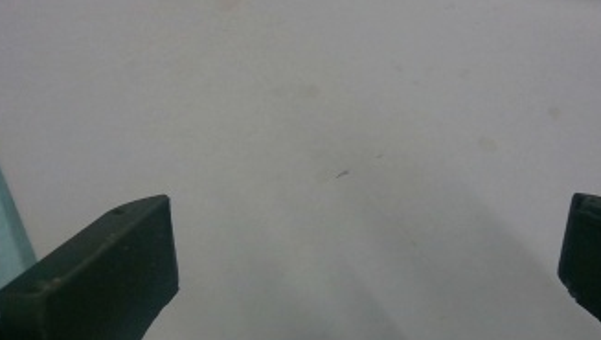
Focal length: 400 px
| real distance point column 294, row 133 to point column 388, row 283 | 81 mm |
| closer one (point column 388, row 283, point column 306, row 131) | point column 388, row 283 |
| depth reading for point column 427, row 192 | 169 mm |
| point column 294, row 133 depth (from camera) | 188 mm |
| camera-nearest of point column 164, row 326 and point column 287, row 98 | point column 164, row 326 |
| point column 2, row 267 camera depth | 160 mm |
